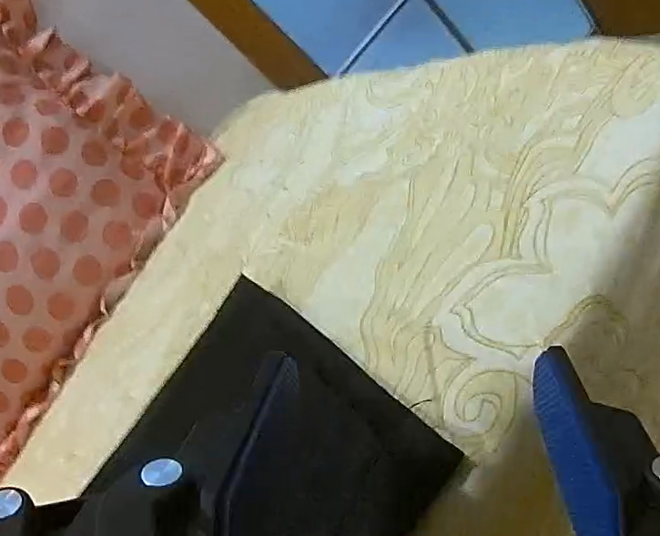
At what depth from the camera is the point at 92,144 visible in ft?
1.659

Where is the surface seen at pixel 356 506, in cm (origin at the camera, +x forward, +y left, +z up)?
(14.3, -0.5, -6.5)

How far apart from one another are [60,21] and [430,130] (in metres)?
0.568

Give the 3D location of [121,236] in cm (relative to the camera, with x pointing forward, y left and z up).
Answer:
(50.5, 19.7, 2.7)

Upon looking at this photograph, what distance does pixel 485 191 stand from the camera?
20.0 cm

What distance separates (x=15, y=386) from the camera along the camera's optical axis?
497 mm

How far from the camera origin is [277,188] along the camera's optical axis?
357 millimetres

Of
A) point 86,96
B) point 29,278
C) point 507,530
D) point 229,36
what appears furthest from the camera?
point 229,36

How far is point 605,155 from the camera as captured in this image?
165 millimetres

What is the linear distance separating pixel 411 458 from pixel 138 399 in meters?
0.224

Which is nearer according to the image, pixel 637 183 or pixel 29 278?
pixel 637 183

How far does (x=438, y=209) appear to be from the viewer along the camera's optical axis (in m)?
0.214

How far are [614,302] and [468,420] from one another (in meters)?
0.054

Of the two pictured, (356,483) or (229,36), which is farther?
(229,36)

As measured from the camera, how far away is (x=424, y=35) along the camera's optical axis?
3.932ft

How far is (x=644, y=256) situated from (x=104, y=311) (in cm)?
46.8

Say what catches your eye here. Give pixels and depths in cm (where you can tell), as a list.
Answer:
- cover [507, 193]: 19.0 cm
- pants [316, 439]

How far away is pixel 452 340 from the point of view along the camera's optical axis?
0.556 ft
